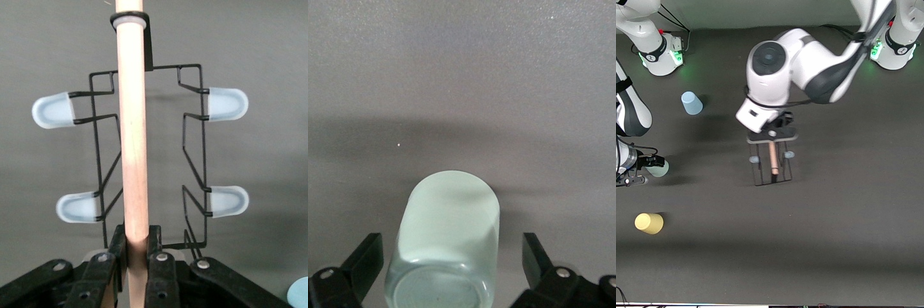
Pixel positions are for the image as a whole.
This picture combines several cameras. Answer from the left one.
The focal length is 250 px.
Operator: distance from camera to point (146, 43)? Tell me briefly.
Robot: About 162 mm from the camera.
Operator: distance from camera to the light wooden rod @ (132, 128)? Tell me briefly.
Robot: About 131 mm from the camera.
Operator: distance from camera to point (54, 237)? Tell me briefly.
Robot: About 425 mm from the camera.
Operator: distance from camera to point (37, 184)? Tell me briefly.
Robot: About 408 mm from the camera.
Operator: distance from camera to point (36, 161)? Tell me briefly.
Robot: About 401 mm from the camera.
